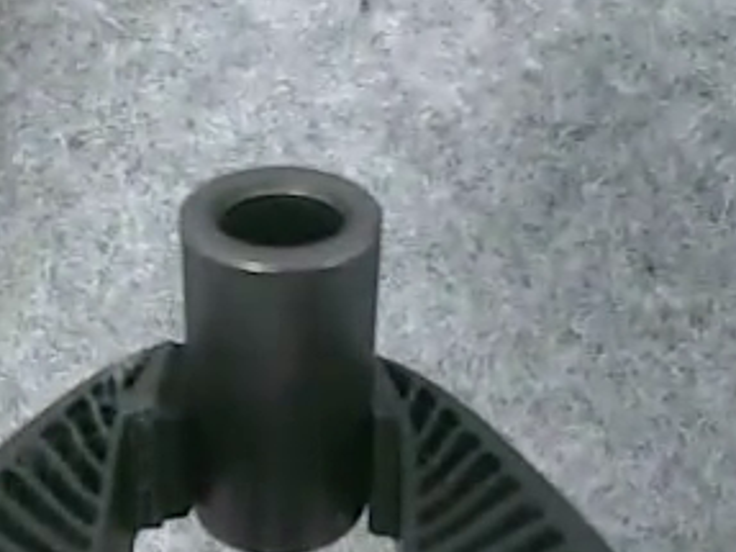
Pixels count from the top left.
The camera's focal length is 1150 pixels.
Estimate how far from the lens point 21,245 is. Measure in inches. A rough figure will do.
about 10 inches
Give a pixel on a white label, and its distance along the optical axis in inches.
can't see any white label
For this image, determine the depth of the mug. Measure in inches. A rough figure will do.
not in the image
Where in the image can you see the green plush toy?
not found
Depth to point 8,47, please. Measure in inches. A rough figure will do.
about 10 inches
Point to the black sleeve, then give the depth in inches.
280,324, 4 inches
